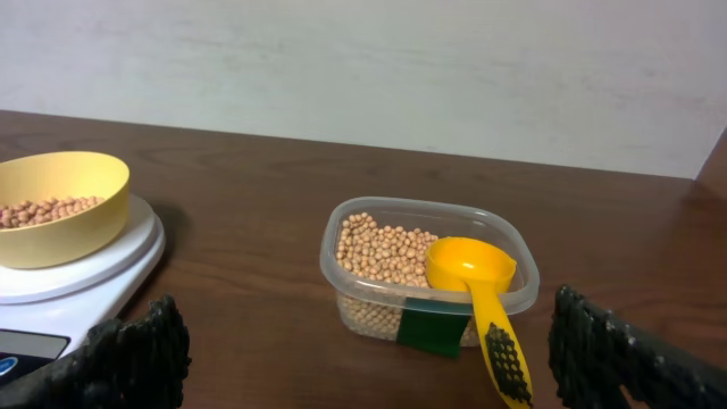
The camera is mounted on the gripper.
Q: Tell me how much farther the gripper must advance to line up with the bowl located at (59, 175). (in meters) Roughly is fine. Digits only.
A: 0.23
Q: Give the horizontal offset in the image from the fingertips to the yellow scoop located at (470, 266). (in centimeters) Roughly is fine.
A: 9 to the right
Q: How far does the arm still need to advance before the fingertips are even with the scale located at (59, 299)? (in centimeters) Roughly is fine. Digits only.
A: 14
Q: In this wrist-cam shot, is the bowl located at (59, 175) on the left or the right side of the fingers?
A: left
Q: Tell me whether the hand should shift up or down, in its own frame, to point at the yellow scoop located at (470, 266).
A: down
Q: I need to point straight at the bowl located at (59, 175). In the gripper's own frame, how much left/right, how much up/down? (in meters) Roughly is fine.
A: 0.27 to the left, 0.04 down
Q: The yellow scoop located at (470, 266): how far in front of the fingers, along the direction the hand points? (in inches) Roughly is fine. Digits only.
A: 7
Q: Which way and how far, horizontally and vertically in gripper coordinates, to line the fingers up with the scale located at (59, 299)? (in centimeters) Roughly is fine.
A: 22 to the left, 11 down
